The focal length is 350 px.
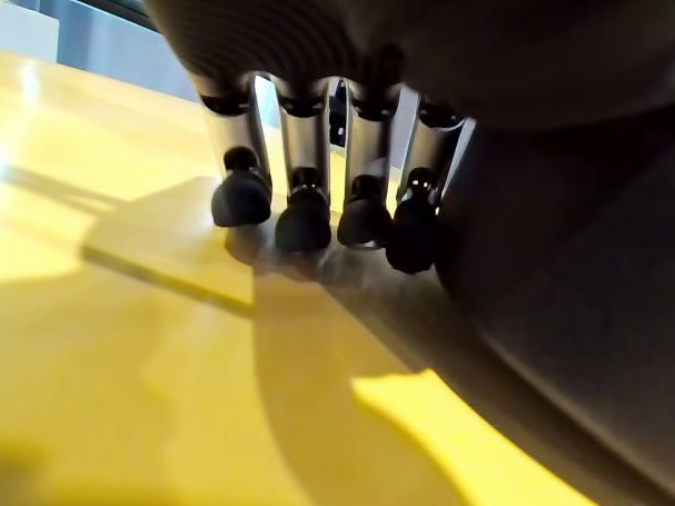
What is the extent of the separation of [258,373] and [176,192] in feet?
0.248

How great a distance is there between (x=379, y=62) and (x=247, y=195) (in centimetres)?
4.3

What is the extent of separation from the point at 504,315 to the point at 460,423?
2.8 cm

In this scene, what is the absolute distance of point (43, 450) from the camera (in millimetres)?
36

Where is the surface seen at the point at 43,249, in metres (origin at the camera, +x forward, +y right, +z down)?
(0.064, -0.053, -0.001)

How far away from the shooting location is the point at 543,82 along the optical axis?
54 mm

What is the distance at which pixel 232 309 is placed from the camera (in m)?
0.068

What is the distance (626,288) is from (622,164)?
22mm

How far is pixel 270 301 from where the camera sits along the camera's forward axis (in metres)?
0.075

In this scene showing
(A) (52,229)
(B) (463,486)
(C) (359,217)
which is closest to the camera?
(B) (463,486)

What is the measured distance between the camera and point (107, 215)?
0.083m

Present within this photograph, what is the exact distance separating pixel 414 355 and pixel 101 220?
0.075m

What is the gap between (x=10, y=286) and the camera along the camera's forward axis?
54 mm

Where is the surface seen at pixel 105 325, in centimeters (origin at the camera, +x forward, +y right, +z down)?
(5.3, -3.5, 1.1)

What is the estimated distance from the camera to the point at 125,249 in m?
0.073

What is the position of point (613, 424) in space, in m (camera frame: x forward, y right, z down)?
(0.061, 0.051, 0.032)

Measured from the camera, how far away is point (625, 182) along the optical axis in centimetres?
6.1

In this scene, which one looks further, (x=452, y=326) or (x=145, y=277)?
(x=452, y=326)

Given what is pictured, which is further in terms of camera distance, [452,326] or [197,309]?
[452,326]

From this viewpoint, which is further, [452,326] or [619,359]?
[452,326]

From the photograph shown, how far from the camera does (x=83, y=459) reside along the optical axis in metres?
0.037

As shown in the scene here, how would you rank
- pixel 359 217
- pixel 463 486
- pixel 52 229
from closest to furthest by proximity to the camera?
pixel 463 486 → pixel 52 229 → pixel 359 217

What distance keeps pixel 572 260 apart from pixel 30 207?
0.362 ft
